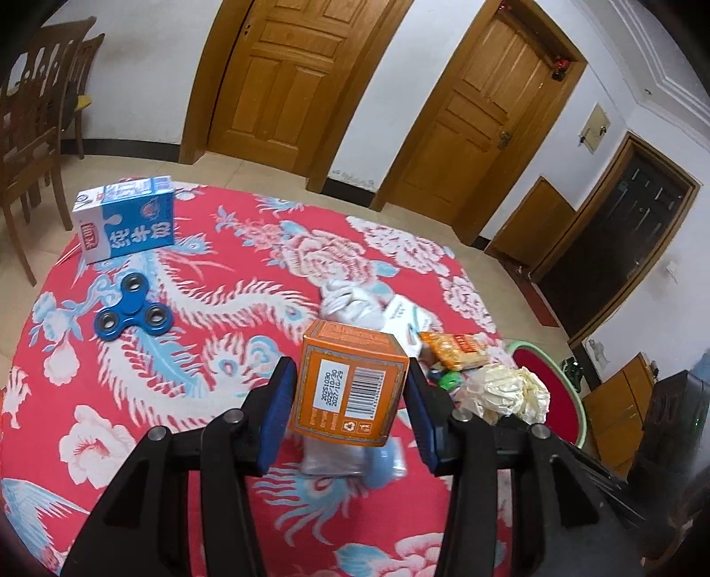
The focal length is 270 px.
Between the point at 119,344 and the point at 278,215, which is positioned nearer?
the point at 119,344

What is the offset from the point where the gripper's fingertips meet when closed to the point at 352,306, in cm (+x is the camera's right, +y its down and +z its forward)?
(0.0, -2.4, 8.7)

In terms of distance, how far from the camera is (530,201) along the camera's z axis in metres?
1.839

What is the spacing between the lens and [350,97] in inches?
49.41

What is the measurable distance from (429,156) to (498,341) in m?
1.828

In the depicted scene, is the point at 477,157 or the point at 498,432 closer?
the point at 498,432

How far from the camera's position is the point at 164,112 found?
3.544 ft

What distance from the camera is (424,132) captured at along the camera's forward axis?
145.4 centimetres

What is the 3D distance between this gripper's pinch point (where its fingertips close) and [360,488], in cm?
10.8

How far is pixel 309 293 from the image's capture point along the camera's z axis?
27.3 centimetres

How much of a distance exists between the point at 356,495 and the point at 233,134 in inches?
78.97

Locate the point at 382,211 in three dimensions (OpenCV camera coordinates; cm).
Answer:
(21.8, -59.2, 189.2)

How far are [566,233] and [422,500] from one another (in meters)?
2.859

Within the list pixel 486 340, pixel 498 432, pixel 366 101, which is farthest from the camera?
pixel 366 101

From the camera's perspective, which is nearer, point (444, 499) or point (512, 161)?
point (444, 499)

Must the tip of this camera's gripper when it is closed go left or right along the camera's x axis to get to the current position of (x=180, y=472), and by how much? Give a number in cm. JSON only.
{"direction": "left", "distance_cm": 5.1}

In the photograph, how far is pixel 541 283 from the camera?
2.385 m

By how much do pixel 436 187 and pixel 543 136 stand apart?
101.5 cm

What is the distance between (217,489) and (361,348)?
71mm

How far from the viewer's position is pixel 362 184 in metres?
1.695

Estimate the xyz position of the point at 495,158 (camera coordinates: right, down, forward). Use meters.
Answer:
(1.181, -1.111, 1.816)

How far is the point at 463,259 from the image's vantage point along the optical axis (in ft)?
6.259

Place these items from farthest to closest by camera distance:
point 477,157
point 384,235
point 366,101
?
point 477,157, point 366,101, point 384,235

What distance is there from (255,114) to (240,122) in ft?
0.386

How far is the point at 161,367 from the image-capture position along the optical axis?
16.0 cm

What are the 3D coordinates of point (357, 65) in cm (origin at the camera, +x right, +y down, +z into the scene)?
(3.1, -130.7, 116.4)

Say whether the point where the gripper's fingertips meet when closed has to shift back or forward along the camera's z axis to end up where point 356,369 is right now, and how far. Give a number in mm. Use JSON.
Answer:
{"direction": "back", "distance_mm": 31}
